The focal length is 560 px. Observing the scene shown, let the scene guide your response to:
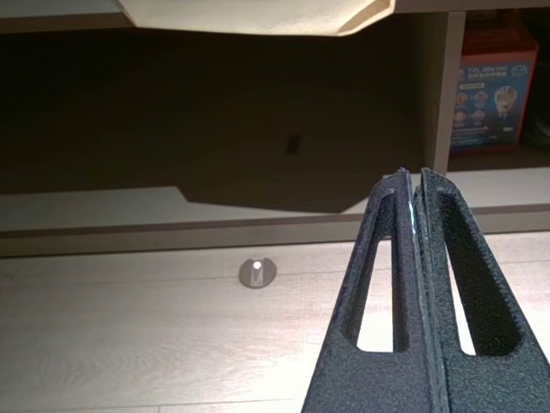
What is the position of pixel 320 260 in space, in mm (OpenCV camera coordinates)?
(74, 85, 882)

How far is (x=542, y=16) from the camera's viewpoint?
3.421 feet

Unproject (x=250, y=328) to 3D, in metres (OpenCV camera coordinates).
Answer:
(-0.033, 0.179, 0.829)

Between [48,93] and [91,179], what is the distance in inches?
10.56

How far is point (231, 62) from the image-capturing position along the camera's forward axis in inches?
43.60

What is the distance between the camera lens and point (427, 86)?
0.782 metres

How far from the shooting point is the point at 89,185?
3.153 ft

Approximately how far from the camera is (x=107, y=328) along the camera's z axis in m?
0.873

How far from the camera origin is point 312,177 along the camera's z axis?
0.893 meters

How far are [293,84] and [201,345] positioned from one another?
496mm

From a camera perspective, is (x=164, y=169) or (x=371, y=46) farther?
(x=371, y=46)

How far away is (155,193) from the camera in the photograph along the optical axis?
3.040 ft

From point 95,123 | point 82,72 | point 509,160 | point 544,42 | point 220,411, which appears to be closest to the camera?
point 220,411

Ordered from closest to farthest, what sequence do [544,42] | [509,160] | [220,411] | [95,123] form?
[220,411], [509,160], [544,42], [95,123]

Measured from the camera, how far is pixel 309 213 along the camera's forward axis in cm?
84.9

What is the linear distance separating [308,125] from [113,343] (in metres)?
0.461

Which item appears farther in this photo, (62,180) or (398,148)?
(62,180)

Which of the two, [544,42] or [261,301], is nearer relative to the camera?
[261,301]

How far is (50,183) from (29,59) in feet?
1.212

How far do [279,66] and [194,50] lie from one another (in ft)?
0.608

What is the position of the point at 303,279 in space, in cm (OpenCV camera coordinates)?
(4.7, 11.2, 86.5)

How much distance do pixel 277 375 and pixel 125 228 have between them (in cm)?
32.9

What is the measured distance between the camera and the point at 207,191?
911 mm
